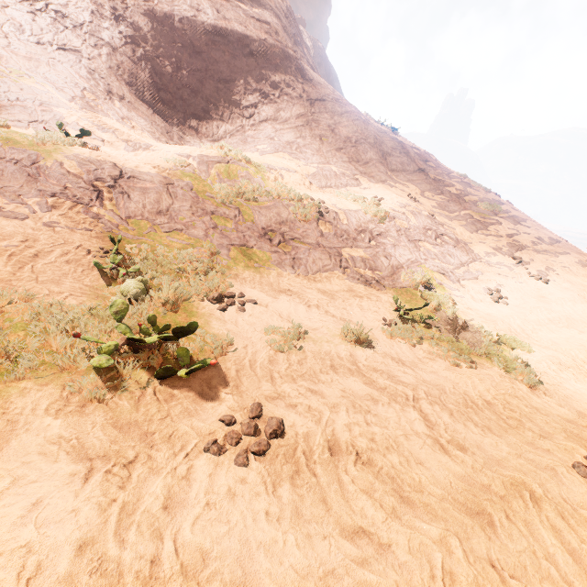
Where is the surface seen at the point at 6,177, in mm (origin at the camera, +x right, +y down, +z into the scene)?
(-5287, -2140, 5414)

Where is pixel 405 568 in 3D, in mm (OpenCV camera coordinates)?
(756, 1847, 1974)

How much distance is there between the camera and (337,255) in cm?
781

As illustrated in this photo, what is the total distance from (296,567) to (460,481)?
184 cm

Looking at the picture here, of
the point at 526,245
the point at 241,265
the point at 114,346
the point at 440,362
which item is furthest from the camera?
the point at 526,245

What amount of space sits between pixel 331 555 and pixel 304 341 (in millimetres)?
2779

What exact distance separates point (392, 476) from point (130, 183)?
281 inches

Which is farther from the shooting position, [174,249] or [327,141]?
[327,141]

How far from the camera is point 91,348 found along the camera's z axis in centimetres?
310

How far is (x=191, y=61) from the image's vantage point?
1280 cm

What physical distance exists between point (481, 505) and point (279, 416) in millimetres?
1921

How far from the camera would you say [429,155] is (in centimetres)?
1686

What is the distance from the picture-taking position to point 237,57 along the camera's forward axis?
45.4ft

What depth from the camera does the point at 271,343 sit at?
4.19 meters

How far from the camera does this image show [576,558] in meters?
2.34

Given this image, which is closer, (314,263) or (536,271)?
(314,263)

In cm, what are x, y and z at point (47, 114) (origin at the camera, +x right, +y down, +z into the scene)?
(-659, -480, 786)

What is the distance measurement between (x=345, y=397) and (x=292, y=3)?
89.8m

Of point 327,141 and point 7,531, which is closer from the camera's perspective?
point 7,531

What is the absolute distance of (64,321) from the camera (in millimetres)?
3271

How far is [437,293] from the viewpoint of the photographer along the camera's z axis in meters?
7.87

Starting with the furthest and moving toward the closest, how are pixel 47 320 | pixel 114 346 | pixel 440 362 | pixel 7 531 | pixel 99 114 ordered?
pixel 99 114, pixel 440 362, pixel 47 320, pixel 114 346, pixel 7 531

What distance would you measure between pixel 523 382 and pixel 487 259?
22.9 ft
